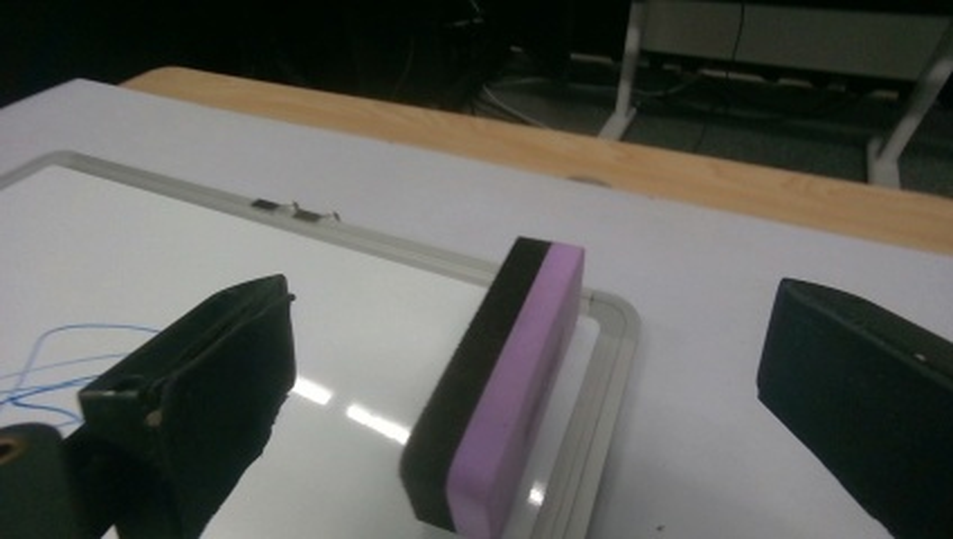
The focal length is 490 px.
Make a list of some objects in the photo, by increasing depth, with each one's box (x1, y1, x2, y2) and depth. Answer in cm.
- purple whiteboard eraser: [400, 238, 584, 539]; 13.7 cm
- small whiteboard: [0, 155, 638, 537]; 28.5 cm

